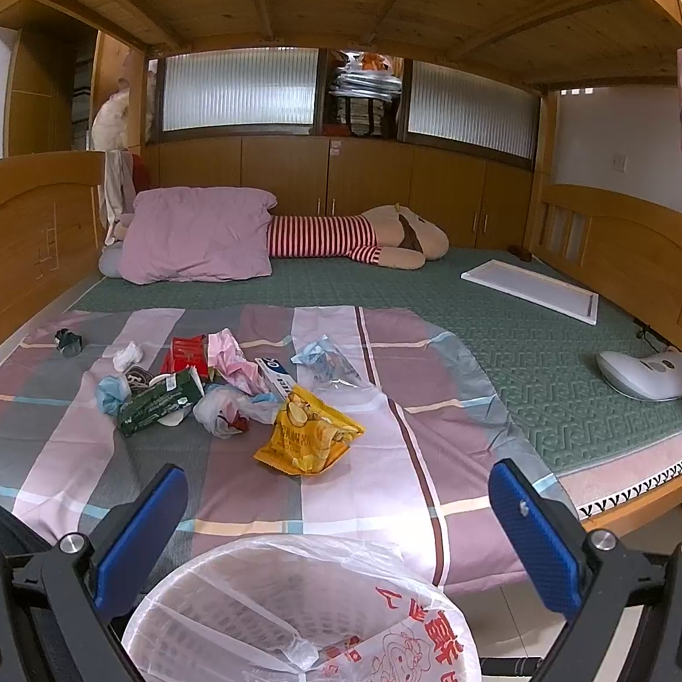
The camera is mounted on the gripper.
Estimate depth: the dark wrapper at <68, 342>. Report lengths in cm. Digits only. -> 59.5
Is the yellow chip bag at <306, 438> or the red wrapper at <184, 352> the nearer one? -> yellow chip bag
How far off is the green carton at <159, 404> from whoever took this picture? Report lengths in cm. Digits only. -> 45.2
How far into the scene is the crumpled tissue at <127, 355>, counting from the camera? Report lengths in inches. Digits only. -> 22.8
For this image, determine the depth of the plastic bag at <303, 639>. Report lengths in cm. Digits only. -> 35.8
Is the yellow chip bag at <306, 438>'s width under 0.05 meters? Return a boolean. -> False
